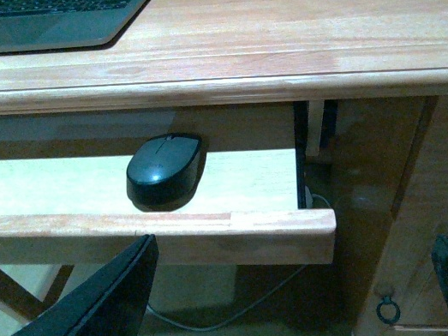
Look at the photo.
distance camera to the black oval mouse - 28 centimetres
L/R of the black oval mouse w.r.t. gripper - Left
